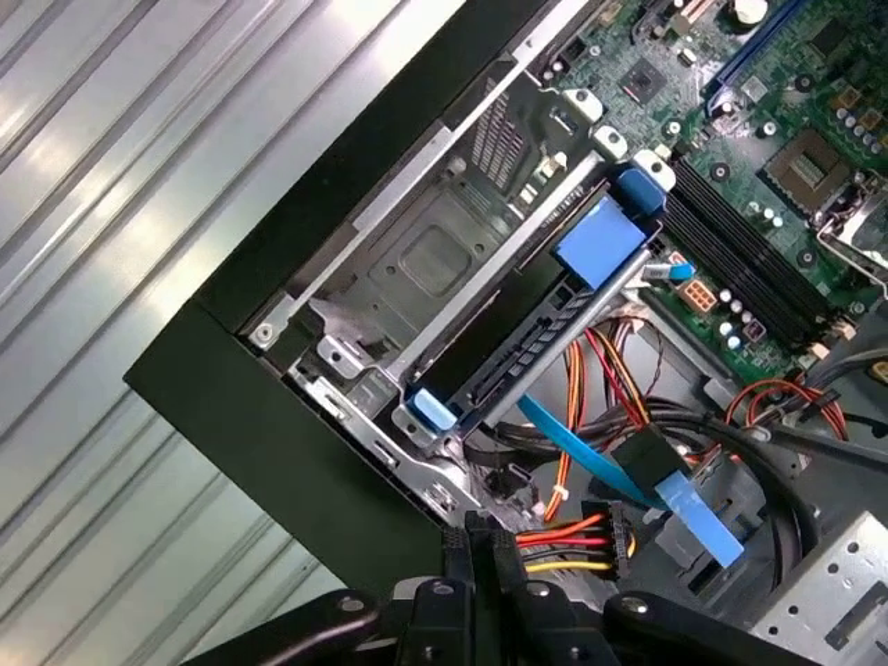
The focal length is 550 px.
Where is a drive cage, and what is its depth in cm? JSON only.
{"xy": [432, 265], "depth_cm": 34.4}
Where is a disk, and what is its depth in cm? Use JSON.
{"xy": [534, 340], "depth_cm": 19.8}
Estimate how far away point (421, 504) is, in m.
0.18
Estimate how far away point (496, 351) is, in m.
0.20
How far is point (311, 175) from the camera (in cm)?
17.3
